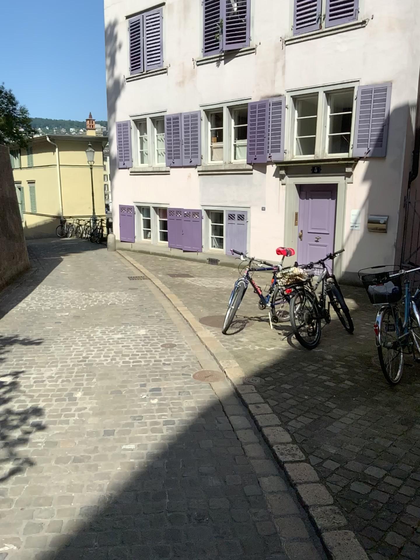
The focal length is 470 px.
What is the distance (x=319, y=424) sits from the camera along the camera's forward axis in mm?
3273

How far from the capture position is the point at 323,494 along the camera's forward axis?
2.45 metres

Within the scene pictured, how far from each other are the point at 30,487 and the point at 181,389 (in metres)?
1.58

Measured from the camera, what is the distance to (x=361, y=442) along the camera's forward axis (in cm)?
304

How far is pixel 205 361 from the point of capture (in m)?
4.56

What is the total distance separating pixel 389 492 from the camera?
8.18 ft

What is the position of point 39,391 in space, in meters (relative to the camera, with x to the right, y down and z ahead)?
(-1.40, 0.92, 3.81)

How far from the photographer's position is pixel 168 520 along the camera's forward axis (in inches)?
89.6

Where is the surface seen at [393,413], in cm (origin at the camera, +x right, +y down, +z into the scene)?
(136, 100, 347)

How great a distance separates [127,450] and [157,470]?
31cm

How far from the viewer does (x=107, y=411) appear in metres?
3.49

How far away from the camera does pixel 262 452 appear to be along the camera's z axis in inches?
115

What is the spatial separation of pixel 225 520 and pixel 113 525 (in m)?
0.54

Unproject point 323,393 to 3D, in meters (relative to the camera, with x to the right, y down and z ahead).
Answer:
(0.92, 0.94, 3.82)

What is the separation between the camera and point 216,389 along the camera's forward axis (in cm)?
390
